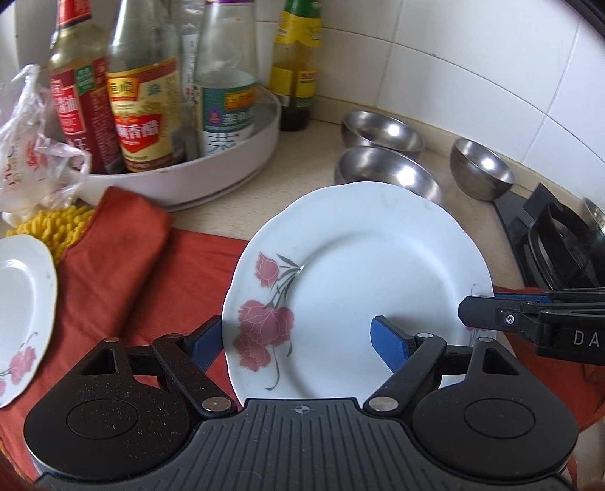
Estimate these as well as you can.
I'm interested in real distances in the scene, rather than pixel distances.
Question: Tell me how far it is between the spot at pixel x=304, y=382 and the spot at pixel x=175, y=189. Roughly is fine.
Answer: 203 mm

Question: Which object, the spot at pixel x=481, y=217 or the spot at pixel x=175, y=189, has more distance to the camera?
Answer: The spot at pixel x=481, y=217

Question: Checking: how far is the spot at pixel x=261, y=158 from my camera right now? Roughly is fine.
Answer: 302 mm

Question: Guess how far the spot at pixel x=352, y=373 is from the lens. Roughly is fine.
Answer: 141 mm

